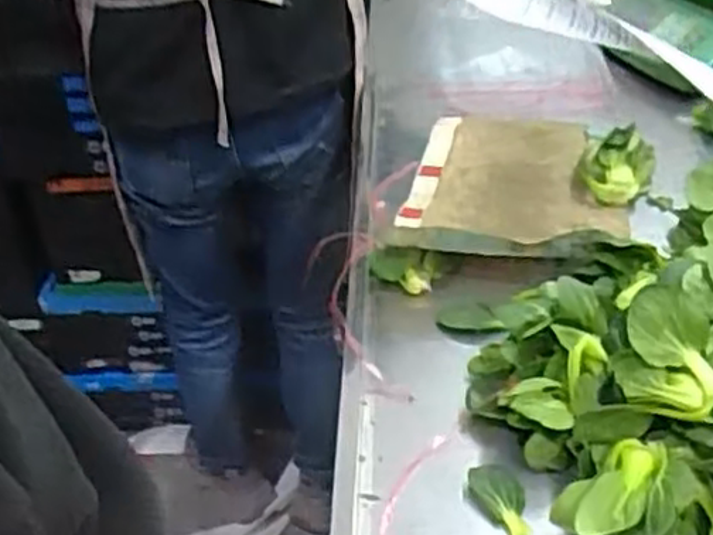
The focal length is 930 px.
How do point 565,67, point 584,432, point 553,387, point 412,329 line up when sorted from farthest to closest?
point 565,67 → point 412,329 → point 553,387 → point 584,432

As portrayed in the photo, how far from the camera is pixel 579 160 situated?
1.063m

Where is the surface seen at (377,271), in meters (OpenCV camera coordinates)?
(0.021, 0.004, 0.935)

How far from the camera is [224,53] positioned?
114.1 cm

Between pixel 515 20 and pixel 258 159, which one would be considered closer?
pixel 258 159

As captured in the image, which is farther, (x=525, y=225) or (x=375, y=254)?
(x=525, y=225)

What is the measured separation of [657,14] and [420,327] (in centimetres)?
66.2

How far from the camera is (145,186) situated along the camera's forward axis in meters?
1.272

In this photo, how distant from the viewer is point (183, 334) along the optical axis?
4.803 feet

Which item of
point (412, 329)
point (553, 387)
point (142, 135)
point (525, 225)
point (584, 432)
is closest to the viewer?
point (584, 432)

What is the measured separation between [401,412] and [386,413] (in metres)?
0.012

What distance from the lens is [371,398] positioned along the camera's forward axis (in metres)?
0.805

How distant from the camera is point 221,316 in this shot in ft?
4.671

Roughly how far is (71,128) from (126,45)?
38.7 centimetres

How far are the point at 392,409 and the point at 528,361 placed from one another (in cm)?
12.3

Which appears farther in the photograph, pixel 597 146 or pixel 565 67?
pixel 565 67

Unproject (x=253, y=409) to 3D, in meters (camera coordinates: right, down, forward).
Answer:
(-0.205, 0.285, 1.854)

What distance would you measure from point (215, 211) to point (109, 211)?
13.95 inches

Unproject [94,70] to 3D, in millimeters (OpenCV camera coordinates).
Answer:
(-316, -238, 1138)

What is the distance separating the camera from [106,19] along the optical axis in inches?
43.64

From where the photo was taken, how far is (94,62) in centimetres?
112.7

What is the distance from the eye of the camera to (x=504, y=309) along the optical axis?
820mm

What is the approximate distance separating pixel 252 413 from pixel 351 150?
75.9 centimetres
